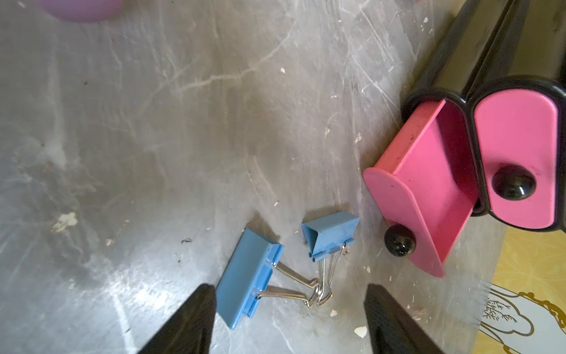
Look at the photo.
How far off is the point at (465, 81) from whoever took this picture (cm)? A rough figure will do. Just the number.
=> 21
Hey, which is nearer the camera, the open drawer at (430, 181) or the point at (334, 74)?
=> point at (334, 74)
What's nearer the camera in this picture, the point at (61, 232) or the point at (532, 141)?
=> point at (61, 232)
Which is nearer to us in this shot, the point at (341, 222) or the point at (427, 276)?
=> point at (341, 222)
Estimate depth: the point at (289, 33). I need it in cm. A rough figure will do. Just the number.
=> 16
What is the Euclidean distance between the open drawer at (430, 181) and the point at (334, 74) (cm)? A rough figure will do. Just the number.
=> 20
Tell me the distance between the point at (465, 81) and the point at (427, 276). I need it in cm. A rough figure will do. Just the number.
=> 28
